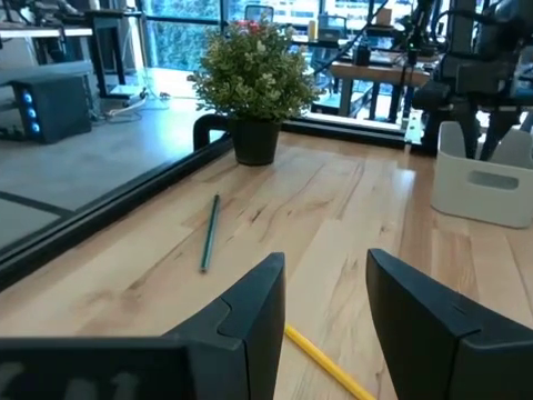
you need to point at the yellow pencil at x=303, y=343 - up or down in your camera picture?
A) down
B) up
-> A
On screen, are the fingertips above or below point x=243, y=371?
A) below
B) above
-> B
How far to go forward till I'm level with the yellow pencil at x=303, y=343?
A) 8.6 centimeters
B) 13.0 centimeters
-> B
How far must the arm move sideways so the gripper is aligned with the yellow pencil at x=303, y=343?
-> left by 0.1 centimeters
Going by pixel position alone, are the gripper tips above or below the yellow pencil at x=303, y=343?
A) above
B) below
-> A
